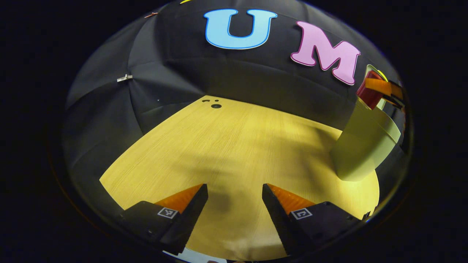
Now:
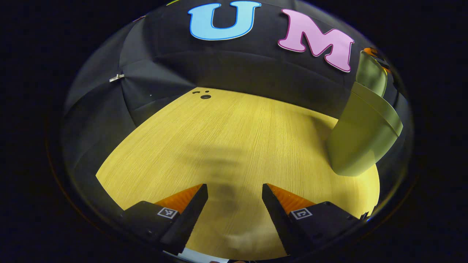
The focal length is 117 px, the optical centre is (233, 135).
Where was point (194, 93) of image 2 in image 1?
[204, 101]
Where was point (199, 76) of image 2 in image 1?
[209, 85]
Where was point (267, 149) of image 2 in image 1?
[280, 159]
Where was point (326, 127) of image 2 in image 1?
[330, 138]
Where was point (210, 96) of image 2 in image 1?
[220, 106]
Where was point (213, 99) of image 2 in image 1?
[224, 109]
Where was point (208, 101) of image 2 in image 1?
[219, 111]
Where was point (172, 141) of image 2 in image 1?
[188, 150]
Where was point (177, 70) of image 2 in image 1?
[188, 77]
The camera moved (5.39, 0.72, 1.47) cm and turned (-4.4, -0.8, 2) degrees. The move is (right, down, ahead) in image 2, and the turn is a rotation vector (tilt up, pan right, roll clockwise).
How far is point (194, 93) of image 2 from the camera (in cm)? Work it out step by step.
Same point in image 1: (204, 101)
Lens distortion: too large to triangulate
Depth ~ 58.8 cm
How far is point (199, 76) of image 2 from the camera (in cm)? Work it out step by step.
Same point in image 1: (209, 85)
Lens distortion: too large to triangulate
Depth ~ 54.8 cm
